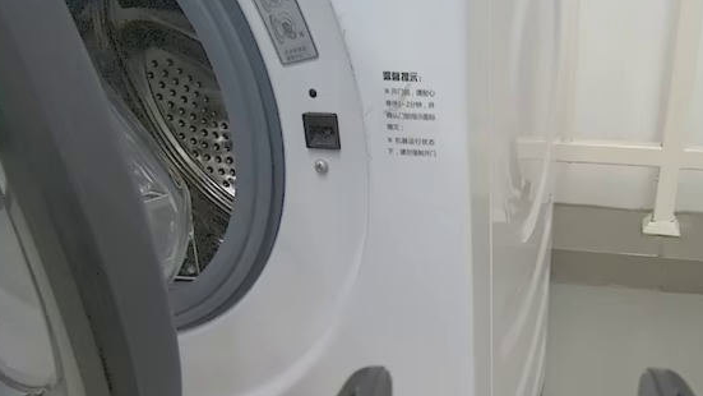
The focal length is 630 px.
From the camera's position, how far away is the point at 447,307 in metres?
0.374

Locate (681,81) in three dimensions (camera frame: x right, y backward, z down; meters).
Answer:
(0.528, -0.969, -0.196)

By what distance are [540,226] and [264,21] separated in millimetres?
361

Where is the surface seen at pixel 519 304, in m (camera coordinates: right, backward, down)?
(0.146, -0.541, 0.094)

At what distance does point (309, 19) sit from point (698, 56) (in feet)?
3.060

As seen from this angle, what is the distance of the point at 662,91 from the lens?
1.034m

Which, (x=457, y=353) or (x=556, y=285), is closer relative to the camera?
(x=457, y=353)

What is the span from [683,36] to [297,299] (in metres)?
0.829

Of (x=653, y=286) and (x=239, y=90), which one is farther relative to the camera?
(x=653, y=286)

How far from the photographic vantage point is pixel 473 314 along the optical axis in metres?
0.371

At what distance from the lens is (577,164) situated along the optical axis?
1.084 metres

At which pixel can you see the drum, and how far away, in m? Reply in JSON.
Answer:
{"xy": [181, 113], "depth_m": 0.775}

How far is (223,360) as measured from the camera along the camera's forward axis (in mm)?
485

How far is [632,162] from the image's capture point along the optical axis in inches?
39.92

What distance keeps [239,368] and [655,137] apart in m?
0.878

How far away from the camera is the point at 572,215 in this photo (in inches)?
42.47

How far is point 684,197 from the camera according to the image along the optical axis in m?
1.170
